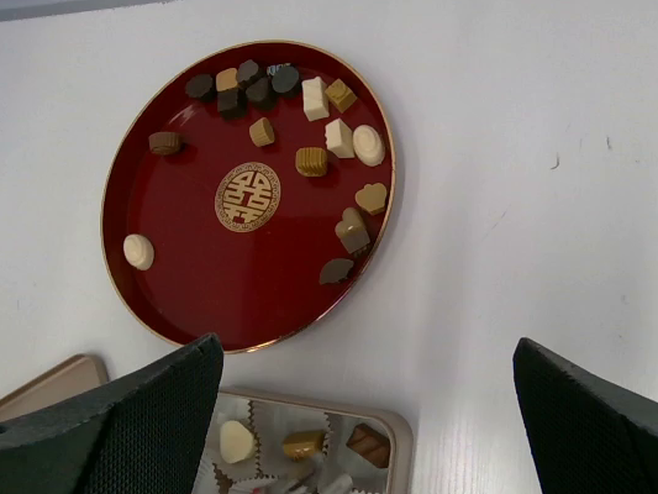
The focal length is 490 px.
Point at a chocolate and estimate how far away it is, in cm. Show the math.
Location: (308, 161)
Endpoints: (295, 162), (326, 162)
Span in pixels = 326 - 295 = 31 px
Real span ~ 2.8 cm
Depth = focal length * real span / span in pixels = 490 * 2.8 / 31 = 44.3 cm
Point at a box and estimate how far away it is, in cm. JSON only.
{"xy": [400, 488], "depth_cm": 35.4}
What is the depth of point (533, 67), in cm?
41.2
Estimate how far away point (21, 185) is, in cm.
55.7
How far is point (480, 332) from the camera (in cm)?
38.0
